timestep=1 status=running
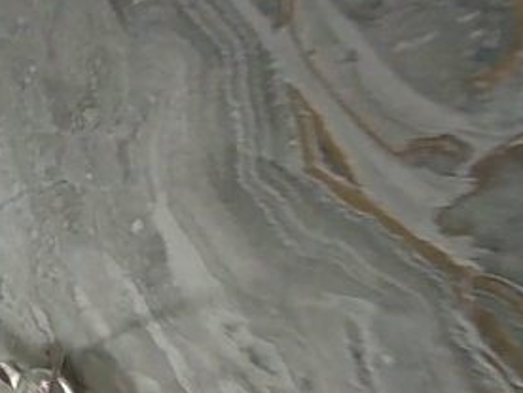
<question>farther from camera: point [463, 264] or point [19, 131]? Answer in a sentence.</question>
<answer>That's point [19, 131].</answer>
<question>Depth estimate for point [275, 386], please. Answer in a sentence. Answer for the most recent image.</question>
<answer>The depth is 135 mm.</answer>
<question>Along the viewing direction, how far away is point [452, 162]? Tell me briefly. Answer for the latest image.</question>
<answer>Depth: 128 mm.</answer>
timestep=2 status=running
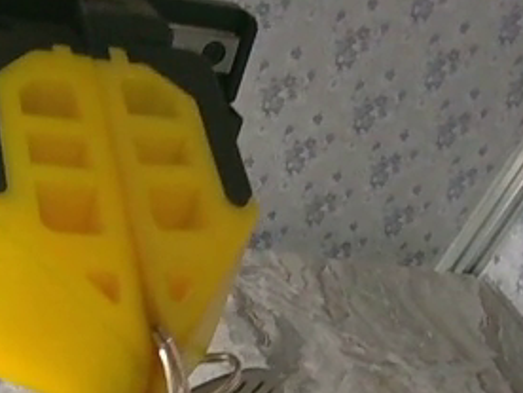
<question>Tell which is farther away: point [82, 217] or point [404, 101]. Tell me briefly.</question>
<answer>point [404, 101]</answer>
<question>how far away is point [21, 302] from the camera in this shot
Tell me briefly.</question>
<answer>Maybe 107 mm.</answer>
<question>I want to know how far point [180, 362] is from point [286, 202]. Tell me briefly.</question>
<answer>Roughly 793 mm.</answer>
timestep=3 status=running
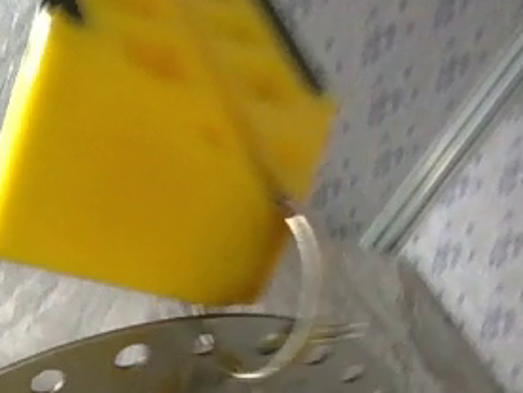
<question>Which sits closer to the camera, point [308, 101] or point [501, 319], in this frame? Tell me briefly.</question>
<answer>Point [308, 101], it seems.</answer>
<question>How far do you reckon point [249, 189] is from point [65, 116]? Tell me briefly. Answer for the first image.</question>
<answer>Somewhere around 42 mm.</answer>
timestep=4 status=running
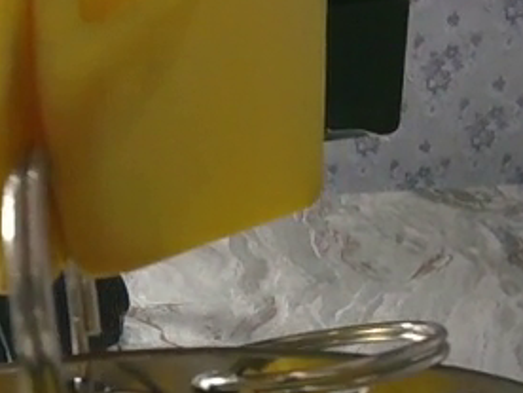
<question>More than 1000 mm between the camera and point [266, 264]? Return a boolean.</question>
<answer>false</answer>
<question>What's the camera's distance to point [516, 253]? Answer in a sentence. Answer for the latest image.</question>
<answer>It's about 669 mm away.</answer>
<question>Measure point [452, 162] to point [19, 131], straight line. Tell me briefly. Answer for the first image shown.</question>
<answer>Best guess: 86 mm.</answer>
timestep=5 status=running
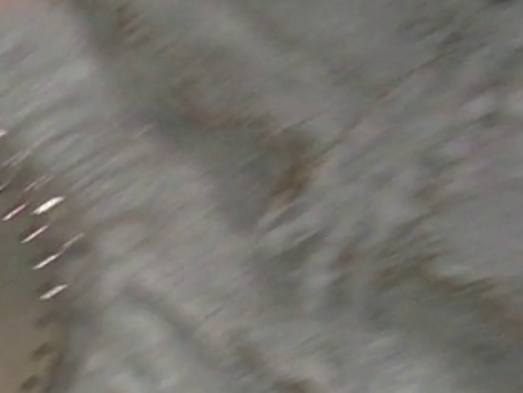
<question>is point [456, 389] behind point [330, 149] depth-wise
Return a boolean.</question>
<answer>false</answer>
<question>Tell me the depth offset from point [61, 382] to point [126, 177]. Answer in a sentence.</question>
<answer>It's 43 mm farther away.</answer>
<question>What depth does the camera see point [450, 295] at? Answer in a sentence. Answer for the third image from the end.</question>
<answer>It's about 968 mm away.</answer>
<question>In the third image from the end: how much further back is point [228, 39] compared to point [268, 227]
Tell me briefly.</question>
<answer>Roughly 26 mm.</answer>
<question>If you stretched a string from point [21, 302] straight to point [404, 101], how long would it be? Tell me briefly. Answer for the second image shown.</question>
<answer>Roughly 800 mm in a straight line.</answer>
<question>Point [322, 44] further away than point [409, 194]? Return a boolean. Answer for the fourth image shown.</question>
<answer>false</answer>
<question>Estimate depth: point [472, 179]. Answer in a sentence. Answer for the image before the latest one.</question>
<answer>Point [472, 179] sits about 825 mm away.</answer>
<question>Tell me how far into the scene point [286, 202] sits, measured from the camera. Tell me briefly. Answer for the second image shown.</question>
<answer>About 901 mm from the camera.</answer>
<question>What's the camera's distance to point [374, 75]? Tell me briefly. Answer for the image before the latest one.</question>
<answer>Estimated at 133 mm.</answer>
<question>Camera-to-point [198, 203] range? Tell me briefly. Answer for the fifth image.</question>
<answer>Around 270 mm.</answer>
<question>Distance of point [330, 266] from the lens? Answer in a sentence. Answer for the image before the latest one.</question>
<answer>It's about 641 mm away.</answer>
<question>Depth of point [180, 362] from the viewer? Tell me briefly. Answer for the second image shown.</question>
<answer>About 109 mm.</answer>
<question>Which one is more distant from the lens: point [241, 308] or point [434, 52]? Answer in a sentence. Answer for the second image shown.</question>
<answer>Point [434, 52] is more distant.</answer>
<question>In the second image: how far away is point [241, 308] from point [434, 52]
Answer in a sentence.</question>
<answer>It comes to 347 mm.</answer>
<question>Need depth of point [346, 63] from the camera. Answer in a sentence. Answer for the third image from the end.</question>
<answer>Its depth is about 867 mm.</answer>
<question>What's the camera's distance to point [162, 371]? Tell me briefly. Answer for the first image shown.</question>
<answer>Looks like 142 mm.</answer>
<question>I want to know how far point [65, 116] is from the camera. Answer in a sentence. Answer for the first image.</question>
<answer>It's 151 mm away.</answer>
